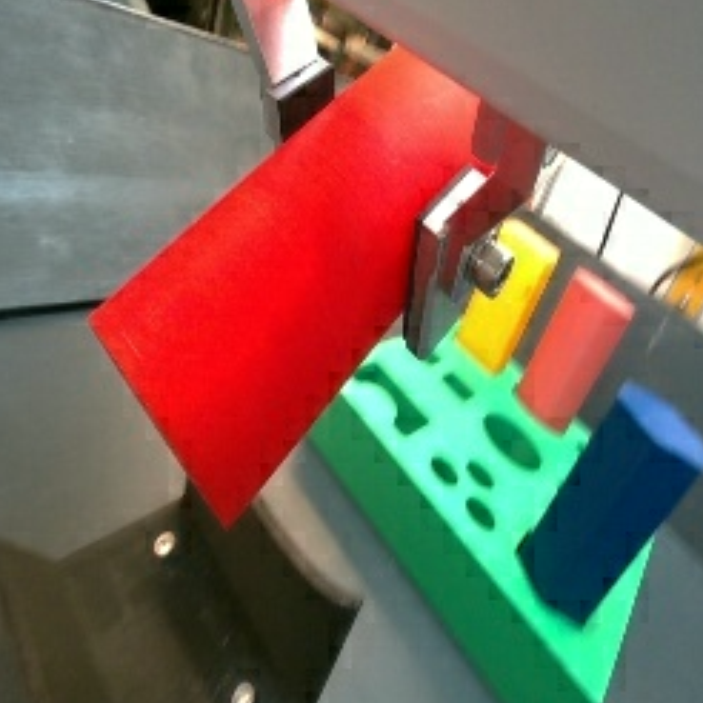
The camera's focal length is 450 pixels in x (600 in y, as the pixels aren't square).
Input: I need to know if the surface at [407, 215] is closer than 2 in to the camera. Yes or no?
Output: no
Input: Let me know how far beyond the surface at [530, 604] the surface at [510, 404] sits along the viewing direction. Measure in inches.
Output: Around 6.0 in, I think.
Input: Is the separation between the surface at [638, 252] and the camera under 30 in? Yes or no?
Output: no
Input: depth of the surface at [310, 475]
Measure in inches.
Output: Close to 13.1 in.
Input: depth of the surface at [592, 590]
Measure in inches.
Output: The camera is 10.0 in from the surface at [592, 590].
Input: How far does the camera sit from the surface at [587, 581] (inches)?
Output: Around 10.0 in.
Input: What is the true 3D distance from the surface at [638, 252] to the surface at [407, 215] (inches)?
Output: 39.3 in
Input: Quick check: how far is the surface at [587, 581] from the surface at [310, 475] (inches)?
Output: About 7.3 in.
